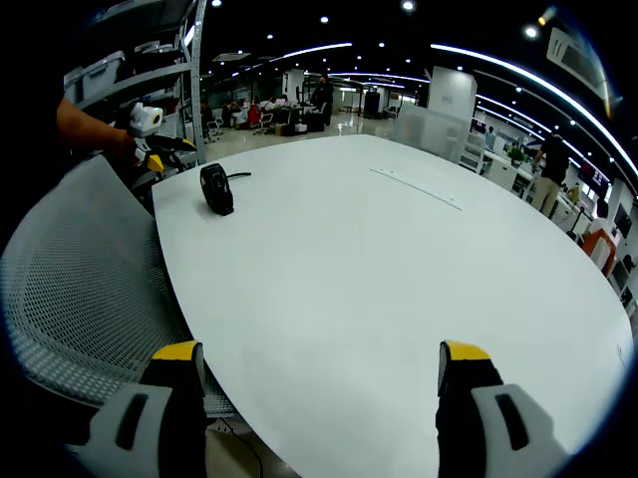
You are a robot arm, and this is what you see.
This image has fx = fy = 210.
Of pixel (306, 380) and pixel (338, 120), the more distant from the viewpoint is pixel (338, 120).
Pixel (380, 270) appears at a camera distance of 284 millimeters.
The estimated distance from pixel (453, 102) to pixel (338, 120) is 3324 millimeters.
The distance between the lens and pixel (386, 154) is 785 millimeters.
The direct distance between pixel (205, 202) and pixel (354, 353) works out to 419 millimeters.
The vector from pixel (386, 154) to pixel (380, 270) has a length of 672 millimeters.
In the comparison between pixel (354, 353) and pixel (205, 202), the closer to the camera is pixel (354, 353).
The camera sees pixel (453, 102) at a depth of 3842 millimeters.
